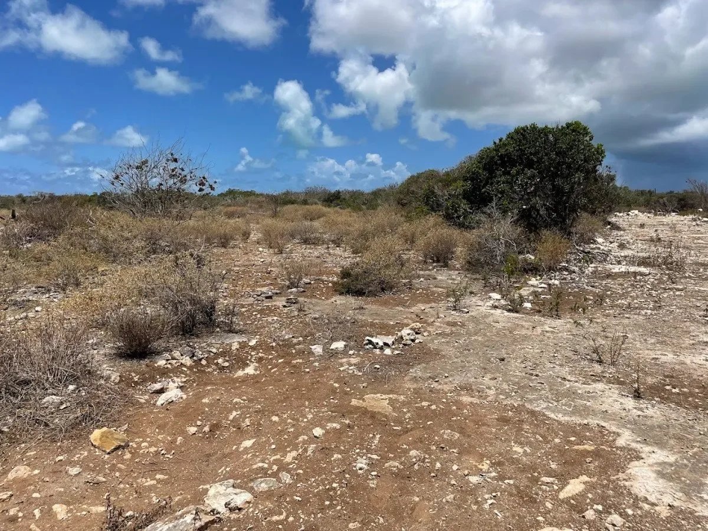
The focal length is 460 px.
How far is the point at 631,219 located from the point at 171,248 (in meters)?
23.7

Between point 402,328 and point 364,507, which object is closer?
point 364,507

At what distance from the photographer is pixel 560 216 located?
1273 centimetres

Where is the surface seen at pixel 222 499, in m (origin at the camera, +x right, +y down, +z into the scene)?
(-0.80, 1.42, 2.81)

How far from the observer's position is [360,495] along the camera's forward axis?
2.88 m

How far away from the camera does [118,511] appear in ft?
8.87

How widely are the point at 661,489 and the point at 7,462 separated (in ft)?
14.0

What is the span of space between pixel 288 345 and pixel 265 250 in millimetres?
8197

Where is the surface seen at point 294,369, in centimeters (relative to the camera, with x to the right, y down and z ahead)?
(-63, 109, 484)

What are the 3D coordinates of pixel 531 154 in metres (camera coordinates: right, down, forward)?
(4.89, -3.06, 12.73)

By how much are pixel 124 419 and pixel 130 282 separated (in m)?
2.05

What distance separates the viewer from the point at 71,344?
4117mm

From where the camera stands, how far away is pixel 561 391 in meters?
4.27

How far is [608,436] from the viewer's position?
352 cm

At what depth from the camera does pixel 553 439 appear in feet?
11.5

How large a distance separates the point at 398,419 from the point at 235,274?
21.1 ft

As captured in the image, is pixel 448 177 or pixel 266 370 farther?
pixel 448 177

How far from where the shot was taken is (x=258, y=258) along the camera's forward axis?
470 inches

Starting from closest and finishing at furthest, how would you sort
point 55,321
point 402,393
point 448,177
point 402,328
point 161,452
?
1. point 161,452
2. point 402,393
3. point 55,321
4. point 402,328
5. point 448,177

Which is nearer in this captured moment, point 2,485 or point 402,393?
point 2,485

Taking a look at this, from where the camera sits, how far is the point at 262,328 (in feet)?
19.7

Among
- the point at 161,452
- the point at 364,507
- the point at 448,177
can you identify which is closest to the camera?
the point at 364,507

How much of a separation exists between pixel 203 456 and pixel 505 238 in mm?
8692
